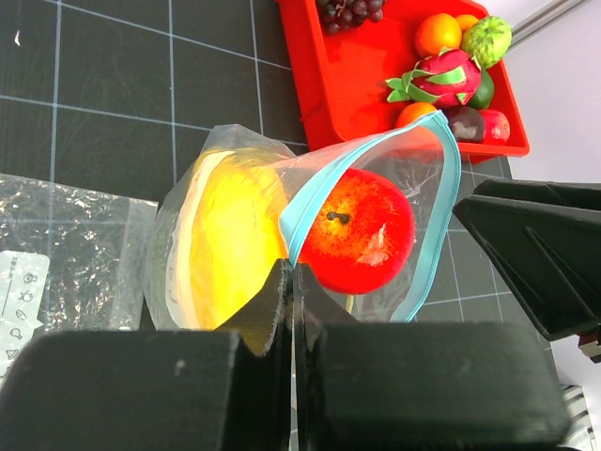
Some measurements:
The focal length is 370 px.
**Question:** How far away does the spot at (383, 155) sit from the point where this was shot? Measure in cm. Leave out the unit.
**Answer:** 23.2

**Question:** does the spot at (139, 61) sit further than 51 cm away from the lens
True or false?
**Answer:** False.

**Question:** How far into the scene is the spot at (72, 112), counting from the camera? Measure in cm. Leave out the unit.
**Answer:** 33.5

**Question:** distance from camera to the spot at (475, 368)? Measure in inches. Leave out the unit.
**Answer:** 1.3

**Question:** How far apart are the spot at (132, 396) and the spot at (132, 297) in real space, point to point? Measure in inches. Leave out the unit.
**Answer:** 13.0

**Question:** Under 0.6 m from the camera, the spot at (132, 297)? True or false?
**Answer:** True.

